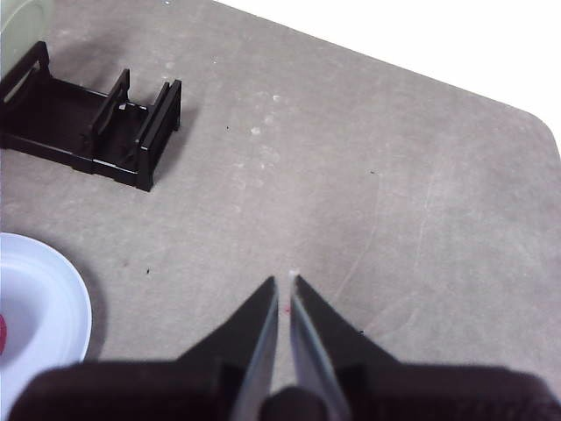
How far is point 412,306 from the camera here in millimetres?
496

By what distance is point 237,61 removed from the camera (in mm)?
647

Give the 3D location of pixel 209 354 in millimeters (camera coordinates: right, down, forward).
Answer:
(-16, 29, 80)

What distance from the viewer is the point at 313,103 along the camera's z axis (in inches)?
25.41

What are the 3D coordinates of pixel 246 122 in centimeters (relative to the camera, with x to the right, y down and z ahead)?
(-6.0, -12.9, 58.4)

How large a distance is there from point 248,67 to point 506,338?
0.544 meters

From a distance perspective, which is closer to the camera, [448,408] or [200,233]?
[448,408]

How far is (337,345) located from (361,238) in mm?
454

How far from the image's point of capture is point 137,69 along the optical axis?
1.892ft

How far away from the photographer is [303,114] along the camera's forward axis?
0.625 m

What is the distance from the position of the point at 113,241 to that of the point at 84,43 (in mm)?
326

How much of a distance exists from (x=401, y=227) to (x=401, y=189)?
0.067 m

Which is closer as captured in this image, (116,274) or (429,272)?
(116,274)

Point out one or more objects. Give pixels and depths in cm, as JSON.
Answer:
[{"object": "plate", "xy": [39, 307], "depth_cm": 38.5}]

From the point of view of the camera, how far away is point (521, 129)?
76.7cm

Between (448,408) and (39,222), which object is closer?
(448,408)

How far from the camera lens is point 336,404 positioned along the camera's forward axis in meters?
0.072

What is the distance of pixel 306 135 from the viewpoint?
0.603m
